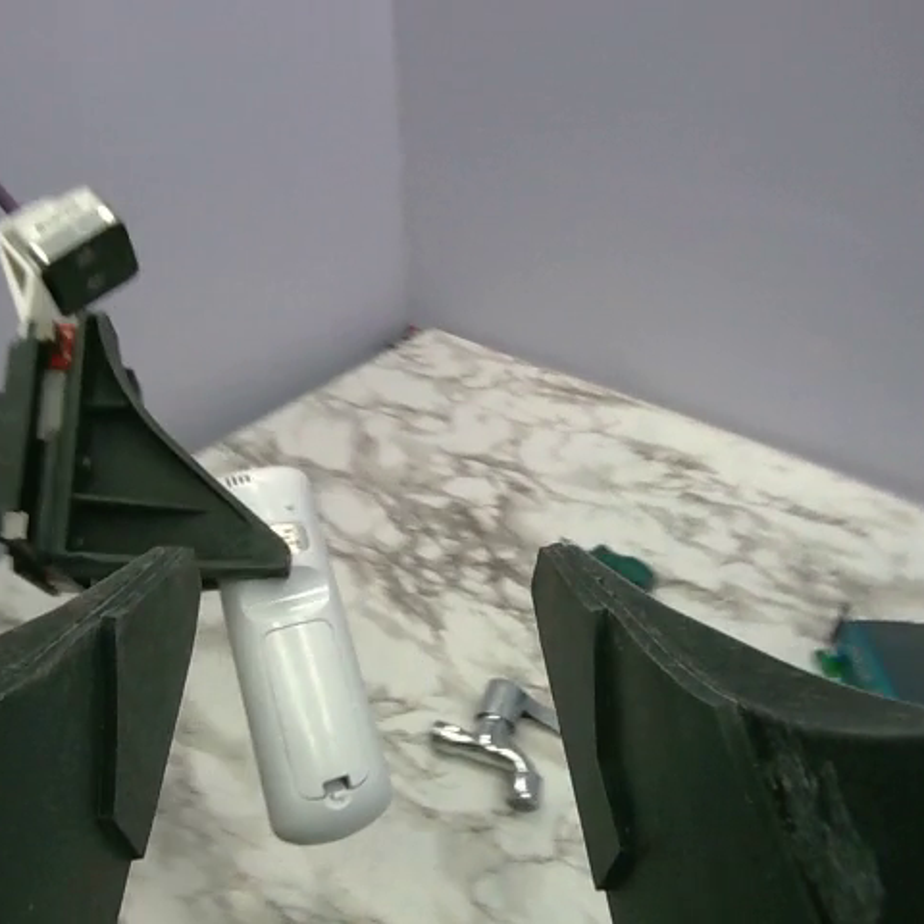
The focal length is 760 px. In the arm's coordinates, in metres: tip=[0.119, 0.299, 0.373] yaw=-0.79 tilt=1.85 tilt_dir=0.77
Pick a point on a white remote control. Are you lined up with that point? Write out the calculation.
White remote control: pixel (320, 759)
Spot straight below the gripper: below the picture
Offset right in the picture ≈ -0.026 m
Offset up in the picture ≈ 0.047 m
Picture right, in the arm's axes = (cos(yaw), sin(yaw)) = (cos(-0.79), sin(-0.79)) = (0.704, -0.710)
Picture up, in the arm's axes = (-sin(yaw), cos(yaw)) = (0.710, 0.704)
Move = offset right × picture right + offset up × picture up = -0.026 × (0.704, -0.710) + 0.047 × (0.710, 0.704) = (0.015, 0.052) m
Target = tip + move = (0.119, 0.299) + (0.015, 0.052) = (0.134, 0.351) m
Distance to move = √(0.015² + 0.052²) = 0.054 m
Lined up (within 0.02 m)? 0.054 ≥ 0.02, so no
